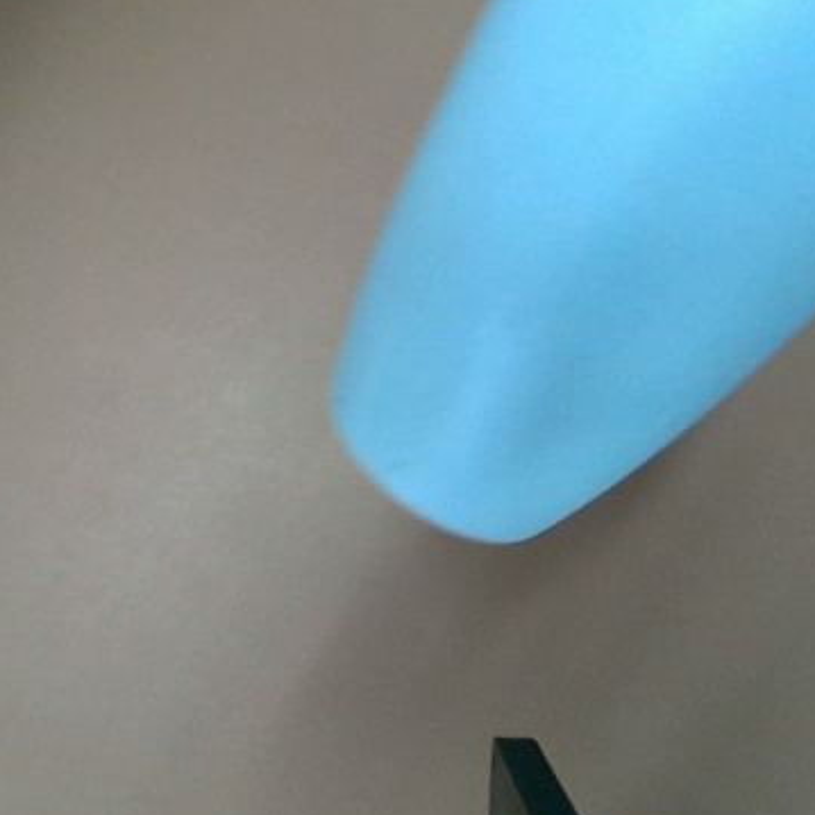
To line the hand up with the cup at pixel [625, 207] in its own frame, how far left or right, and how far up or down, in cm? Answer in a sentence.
It's 8.2 cm to the right and 10.5 cm up in the gripper's frame.
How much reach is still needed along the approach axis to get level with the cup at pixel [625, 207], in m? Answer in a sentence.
The forward offset of the cup at pixel [625, 207] from the gripper's fingertips along the gripper's pointing direction is 0.032 m.
